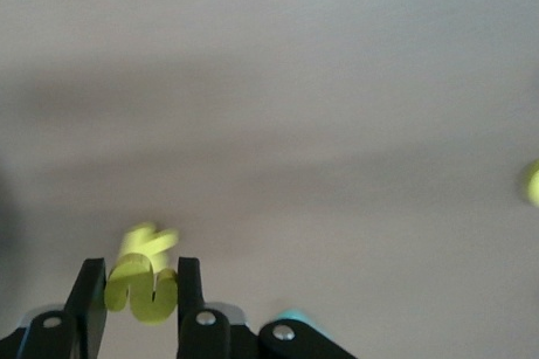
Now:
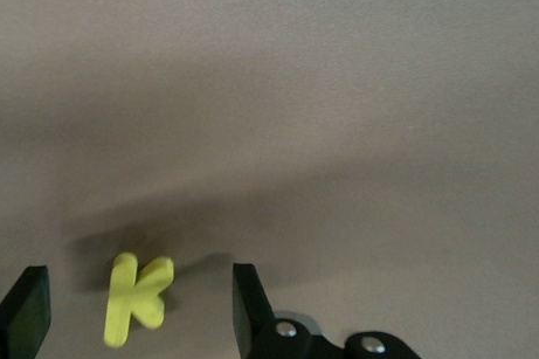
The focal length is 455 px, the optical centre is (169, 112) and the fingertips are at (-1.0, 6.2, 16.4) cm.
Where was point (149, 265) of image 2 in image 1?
[161, 228]
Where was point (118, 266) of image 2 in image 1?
[140, 230]
